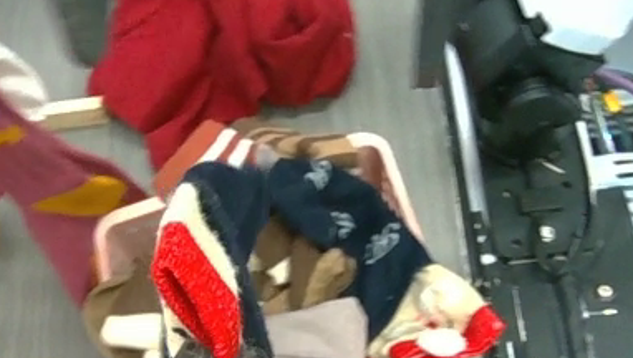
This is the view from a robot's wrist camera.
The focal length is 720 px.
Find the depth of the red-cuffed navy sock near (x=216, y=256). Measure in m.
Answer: 0.134 m from the camera.
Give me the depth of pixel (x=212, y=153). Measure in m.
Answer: It's about 0.496 m away.
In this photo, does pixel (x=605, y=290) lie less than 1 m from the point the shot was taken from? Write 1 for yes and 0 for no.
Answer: 1
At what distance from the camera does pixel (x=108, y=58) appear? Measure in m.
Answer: Estimated at 0.618 m.
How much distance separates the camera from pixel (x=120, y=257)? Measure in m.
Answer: It's 0.491 m away.
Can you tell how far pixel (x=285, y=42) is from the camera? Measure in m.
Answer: I'd say 0.562 m.
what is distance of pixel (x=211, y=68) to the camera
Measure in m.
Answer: 0.606 m or so.
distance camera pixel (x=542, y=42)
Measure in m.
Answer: Somewhere near 0.425 m.
